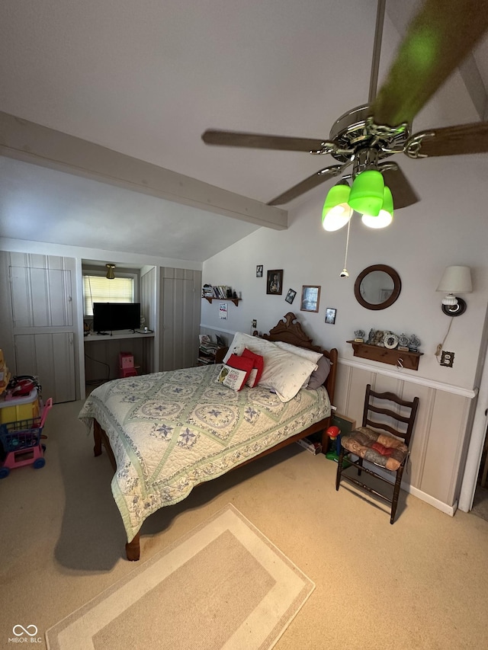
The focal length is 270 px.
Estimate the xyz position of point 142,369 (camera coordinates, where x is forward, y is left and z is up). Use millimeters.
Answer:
(4734, 1805, -798)

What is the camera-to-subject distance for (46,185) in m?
2.18

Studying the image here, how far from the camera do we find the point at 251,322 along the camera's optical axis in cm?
370

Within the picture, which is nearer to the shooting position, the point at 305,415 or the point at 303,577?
the point at 303,577

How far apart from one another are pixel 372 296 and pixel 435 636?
7.01ft

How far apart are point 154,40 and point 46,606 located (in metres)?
2.77

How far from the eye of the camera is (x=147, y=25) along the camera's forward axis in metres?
1.14

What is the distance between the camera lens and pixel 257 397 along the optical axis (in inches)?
91.8

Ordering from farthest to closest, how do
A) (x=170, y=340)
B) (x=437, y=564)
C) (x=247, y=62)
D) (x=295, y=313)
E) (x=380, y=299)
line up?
(x=170, y=340) → (x=295, y=313) → (x=380, y=299) → (x=437, y=564) → (x=247, y=62)

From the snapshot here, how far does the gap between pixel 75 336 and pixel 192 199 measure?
8.30 ft

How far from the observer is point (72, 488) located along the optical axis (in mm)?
2145

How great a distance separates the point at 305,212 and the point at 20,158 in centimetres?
246

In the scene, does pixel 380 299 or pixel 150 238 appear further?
pixel 150 238

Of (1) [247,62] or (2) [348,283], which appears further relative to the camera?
(2) [348,283]

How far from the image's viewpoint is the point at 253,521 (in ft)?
6.19

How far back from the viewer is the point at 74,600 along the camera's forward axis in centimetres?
138

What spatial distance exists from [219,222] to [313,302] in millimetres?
1526

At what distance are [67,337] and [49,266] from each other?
923 millimetres

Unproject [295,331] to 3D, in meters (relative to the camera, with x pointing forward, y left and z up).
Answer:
(3.04, -0.59, -0.07)

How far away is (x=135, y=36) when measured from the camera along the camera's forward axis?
3.89 feet

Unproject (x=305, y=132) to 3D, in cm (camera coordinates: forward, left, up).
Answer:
(185, -43, 133)

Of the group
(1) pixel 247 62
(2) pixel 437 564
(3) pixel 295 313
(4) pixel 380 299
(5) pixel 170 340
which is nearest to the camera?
(1) pixel 247 62

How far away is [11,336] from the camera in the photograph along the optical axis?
10.5 ft
